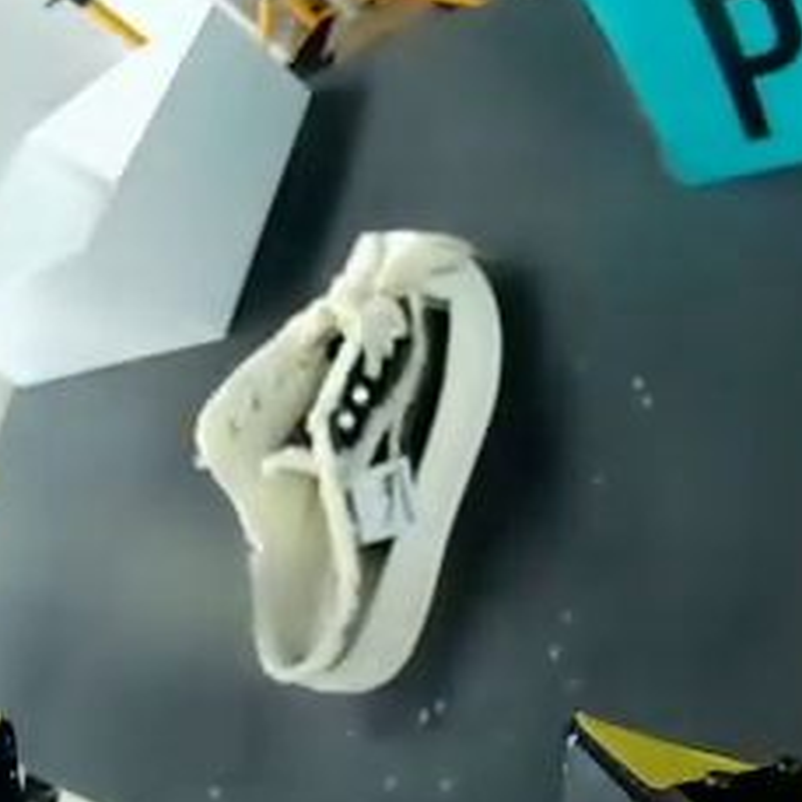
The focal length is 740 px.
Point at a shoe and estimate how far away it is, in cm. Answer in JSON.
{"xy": [362, 464], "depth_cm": 33.6}
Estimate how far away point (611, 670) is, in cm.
28.9
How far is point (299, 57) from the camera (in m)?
2.13
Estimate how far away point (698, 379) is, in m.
0.31
